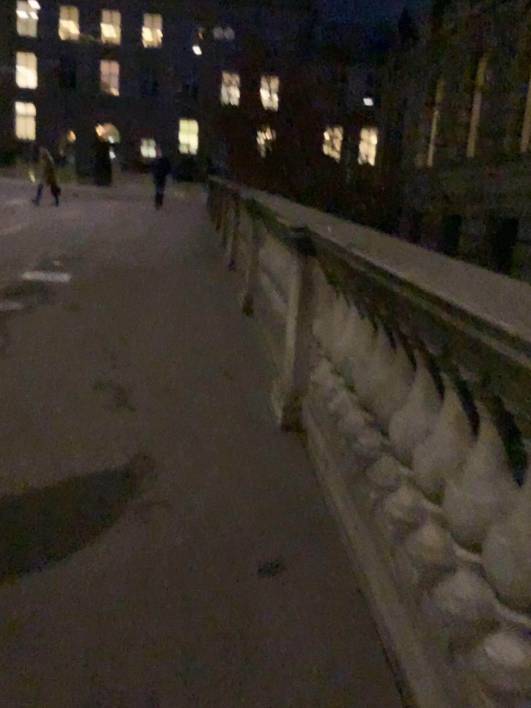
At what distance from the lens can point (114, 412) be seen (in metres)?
3.92

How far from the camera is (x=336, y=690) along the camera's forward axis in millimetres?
1867

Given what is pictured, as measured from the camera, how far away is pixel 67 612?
215 cm

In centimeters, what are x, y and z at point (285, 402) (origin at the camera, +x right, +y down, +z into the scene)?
(10, 25, 384)

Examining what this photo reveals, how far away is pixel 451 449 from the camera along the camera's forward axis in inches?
73.2

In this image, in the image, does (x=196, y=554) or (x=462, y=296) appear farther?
(x=196, y=554)

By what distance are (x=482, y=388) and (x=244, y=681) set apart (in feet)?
3.26

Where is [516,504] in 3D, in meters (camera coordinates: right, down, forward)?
(0.52, 0.31, 1.51)

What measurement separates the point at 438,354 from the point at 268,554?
3.50ft

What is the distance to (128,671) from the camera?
6.26ft

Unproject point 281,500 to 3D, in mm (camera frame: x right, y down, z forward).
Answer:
(67, 602, 2978)

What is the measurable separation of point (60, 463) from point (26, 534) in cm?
66

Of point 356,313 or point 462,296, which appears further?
point 356,313

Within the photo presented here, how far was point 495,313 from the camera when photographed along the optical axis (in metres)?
1.34

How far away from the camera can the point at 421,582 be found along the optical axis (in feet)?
6.31

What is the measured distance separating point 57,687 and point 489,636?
3.52 ft

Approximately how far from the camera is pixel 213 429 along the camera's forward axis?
3.75 meters

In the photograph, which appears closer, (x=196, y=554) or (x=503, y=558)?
(x=503, y=558)

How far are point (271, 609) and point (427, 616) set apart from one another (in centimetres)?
57

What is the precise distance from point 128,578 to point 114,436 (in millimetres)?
1312

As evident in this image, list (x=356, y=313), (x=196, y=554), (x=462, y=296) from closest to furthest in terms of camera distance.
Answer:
1. (x=462, y=296)
2. (x=196, y=554)
3. (x=356, y=313)

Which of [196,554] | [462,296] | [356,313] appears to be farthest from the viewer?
[356,313]

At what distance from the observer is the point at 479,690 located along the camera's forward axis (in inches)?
60.8
